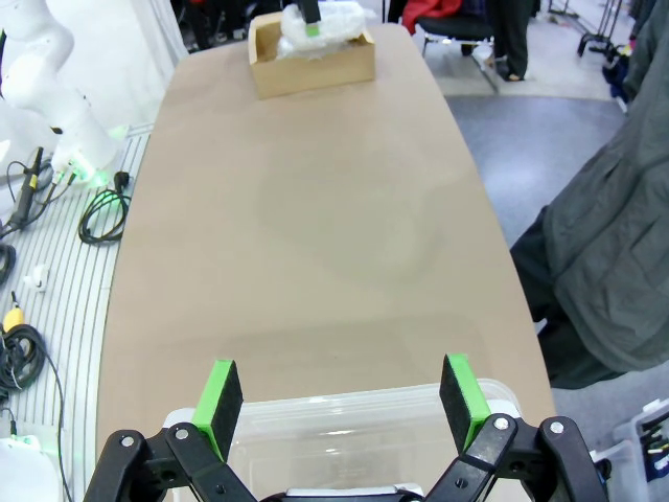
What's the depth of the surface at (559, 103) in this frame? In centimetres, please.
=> I'd estimate 207.4 centimetres.
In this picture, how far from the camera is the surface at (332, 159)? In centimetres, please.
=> Somewhere near 61.6 centimetres.
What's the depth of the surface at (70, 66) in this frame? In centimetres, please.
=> Close to 148.2 centimetres.
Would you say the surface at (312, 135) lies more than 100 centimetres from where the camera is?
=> no
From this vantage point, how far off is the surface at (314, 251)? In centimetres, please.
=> It's roughly 52.9 centimetres from the lens.
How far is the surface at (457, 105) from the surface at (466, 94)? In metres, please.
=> Somewhere around 0.145 metres.
